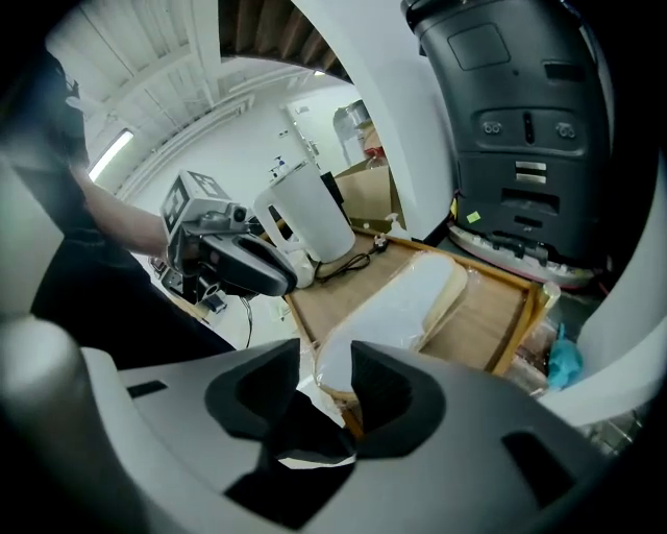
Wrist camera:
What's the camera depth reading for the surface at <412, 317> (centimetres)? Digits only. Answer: 18.1
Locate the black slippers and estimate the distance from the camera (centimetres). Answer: Black slippers not found
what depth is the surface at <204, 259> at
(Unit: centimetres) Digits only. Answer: 14.6
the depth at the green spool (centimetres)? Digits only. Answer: Not in view
